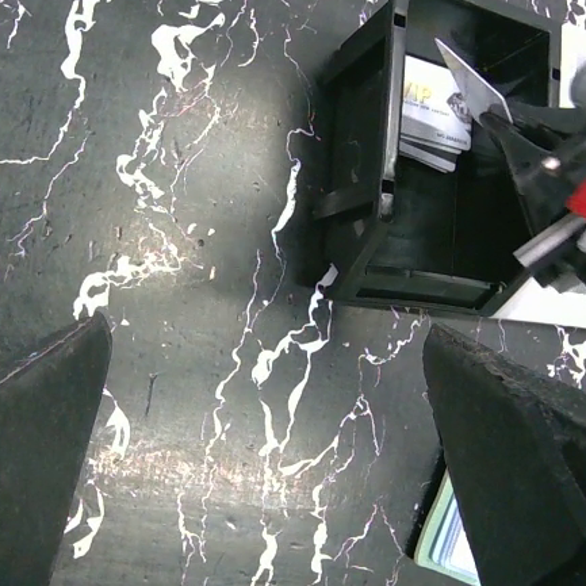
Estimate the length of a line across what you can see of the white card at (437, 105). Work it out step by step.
Real size ≈ 5.4 cm
Edge pixels: (435, 143), (440, 66)
Size in the image = √((440 − 435)² + (143 − 66)²) = 77 px
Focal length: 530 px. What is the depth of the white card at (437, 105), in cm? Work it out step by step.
Depth = focal length × real size / size in the image = 530 × 5.4 / 77 = 37.2 cm
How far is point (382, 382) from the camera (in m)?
0.34
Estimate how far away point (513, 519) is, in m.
0.09
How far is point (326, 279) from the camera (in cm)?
33.6
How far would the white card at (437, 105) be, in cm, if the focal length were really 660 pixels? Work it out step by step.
Depth = focal length × real size / size in the image = 660 × 5.4 / 77 = 46.3 cm
